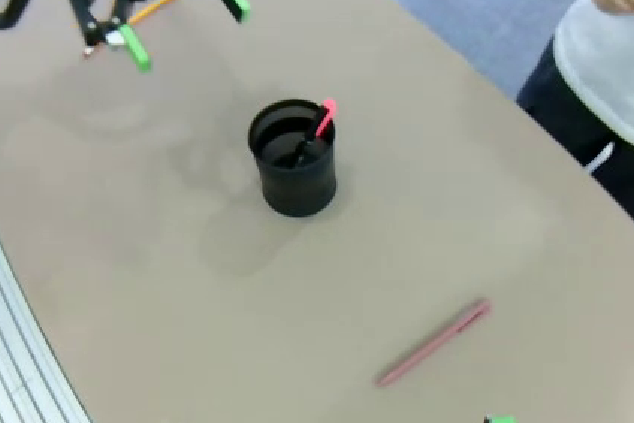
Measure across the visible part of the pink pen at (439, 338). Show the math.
True size: about 13.9 cm
Edges: (377, 384), (488, 303)
Apparent size = sqrt((488 - 377)^2 + (384 - 303)^2) = 137 px
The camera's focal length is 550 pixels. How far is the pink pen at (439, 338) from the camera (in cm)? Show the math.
Depth = focal length * true size / apparent size = 550 * 13.9 / 137 = 55.8 cm
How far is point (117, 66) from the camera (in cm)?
66.2
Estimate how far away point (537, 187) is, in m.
0.582
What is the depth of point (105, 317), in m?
0.549
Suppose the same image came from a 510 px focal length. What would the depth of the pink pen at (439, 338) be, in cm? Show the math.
Depth = focal length * true size / apparent size = 510 * 13.9 / 137 = 51.7 cm
